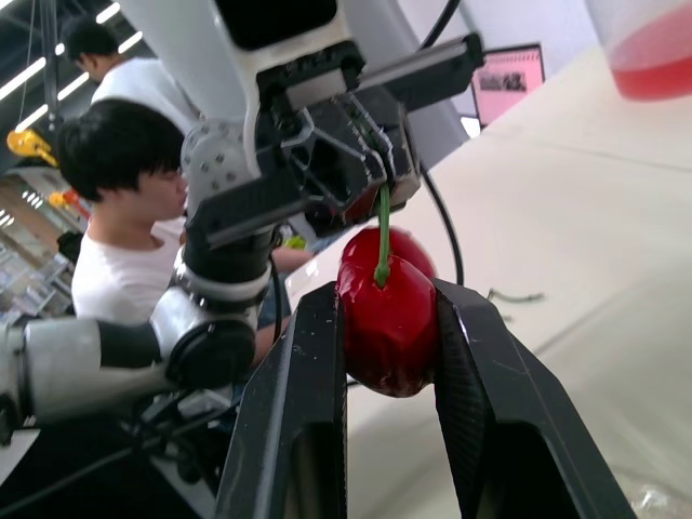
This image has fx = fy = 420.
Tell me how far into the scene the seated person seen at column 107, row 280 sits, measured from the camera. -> 85 cm.
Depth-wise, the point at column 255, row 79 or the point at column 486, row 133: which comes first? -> The point at column 255, row 79.
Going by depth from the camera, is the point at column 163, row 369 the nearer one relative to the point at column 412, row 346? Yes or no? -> No.
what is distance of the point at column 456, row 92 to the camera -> 16 cm.
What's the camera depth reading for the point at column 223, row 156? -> 23 cm.
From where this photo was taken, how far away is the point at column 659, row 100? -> 45 cm.
